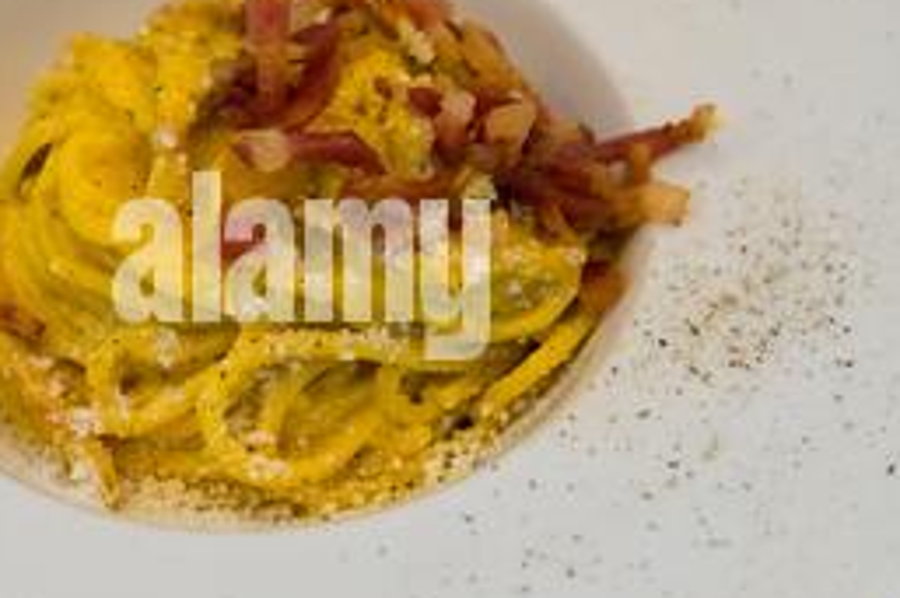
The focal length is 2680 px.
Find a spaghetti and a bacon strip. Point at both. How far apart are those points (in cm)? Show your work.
Spaghetti: pixel (288, 148), depth ≈ 46.7 cm
Bacon strip: pixel (306, 152), depth ≈ 46.8 cm
Gap in the image plane ≈ 0.3 cm
Depth gap = 46.8 - 46.7 = 0.1 cm
Total distance = sqrt(gap in the image plane^2 + depth gap^2) = sqrt(0.3^2 + 0.1^2) = 0.3 cm
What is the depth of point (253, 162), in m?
0.47
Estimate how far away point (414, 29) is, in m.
0.49
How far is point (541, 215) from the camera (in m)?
0.47
